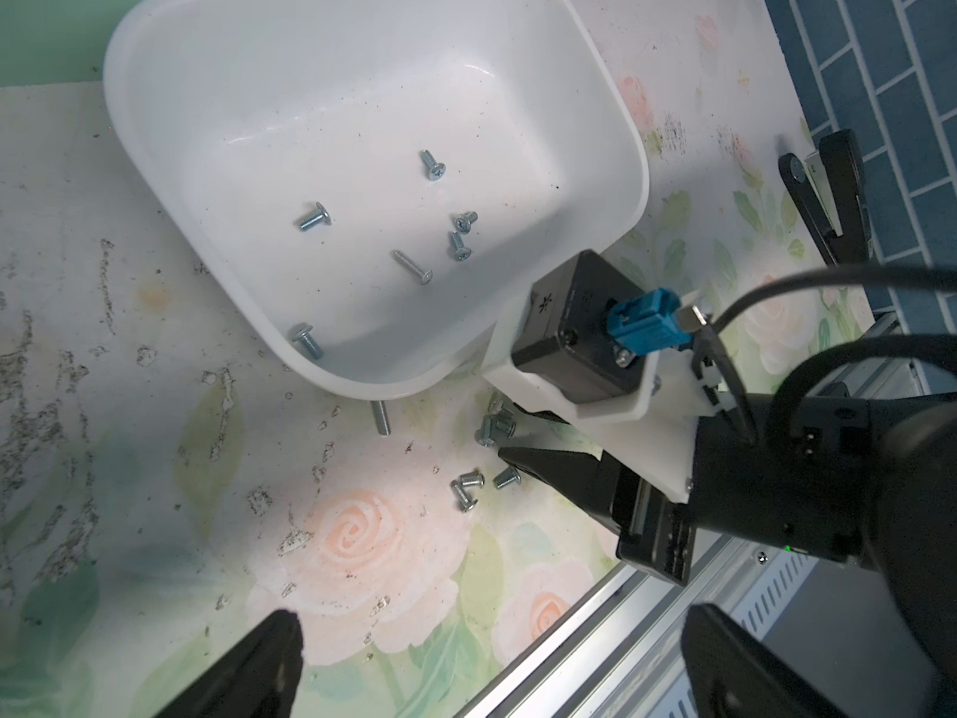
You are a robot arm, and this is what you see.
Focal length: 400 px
<question>Estimate the sideways and vertical offset of the screw @ (405, 260) from the gripper's line of sight.
(A) right: 2.1 in and up: 1.6 in
(B) left: 2.1 in and down: 1.6 in
(C) left: 2.1 in and up: 1.6 in
(D) right: 2.1 in and down: 1.6 in</question>
<answer>(C) left: 2.1 in and up: 1.6 in</answer>
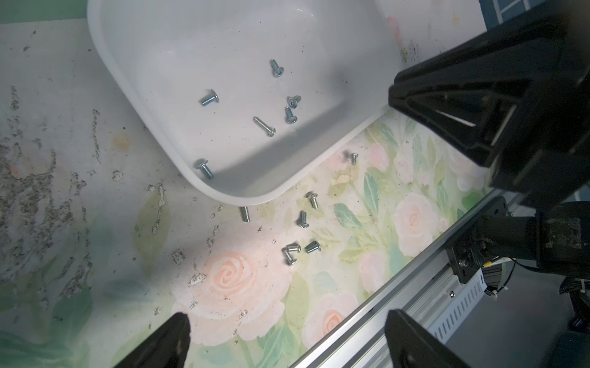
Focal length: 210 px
<question>Estimate the sideways and vertical offset of the screw @ (271, 131) from the gripper's line of sight.
(A) left: 0.7 in and down: 1.8 in
(B) left: 0.7 in and up: 1.8 in</question>
<answer>(B) left: 0.7 in and up: 1.8 in</answer>
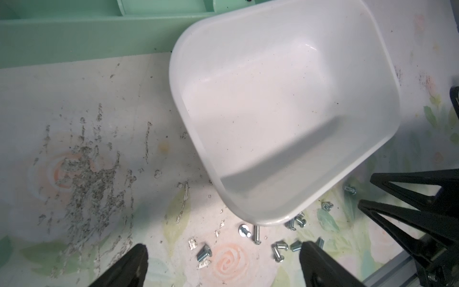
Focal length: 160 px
<question>Estimate the sideways and vertical offset of the shallow plastic storage box @ (284, 87) from the gripper's line of sight.
(A) left: 3.2 in and down: 2.5 in
(B) right: 3.2 in and down: 2.5 in
(C) right: 3.2 in and up: 2.5 in
(D) left: 3.2 in and up: 2.5 in</question>
<answer>(C) right: 3.2 in and up: 2.5 in</answer>
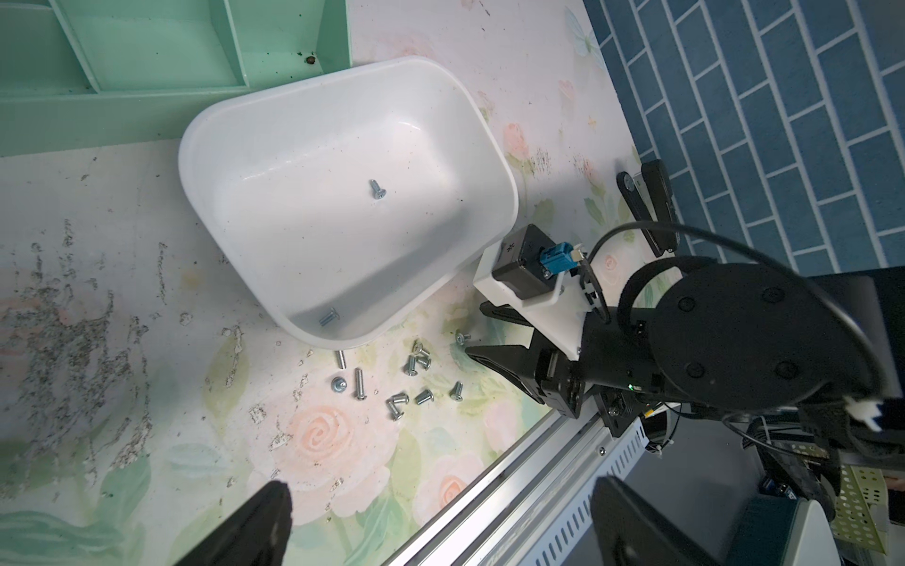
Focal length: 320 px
<question>Estimate the sideways and vertical offset of the slotted organiser @ (111, 69) from the gripper's line of sight.
(A) right: 8.0 in and down: 4.7 in
(B) left: 8.0 in and up: 4.7 in
(C) right: 8.0 in and up: 4.7 in
(D) left: 8.0 in and down: 4.7 in</question>
<answer>(B) left: 8.0 in and up: 4.7 in</answer>
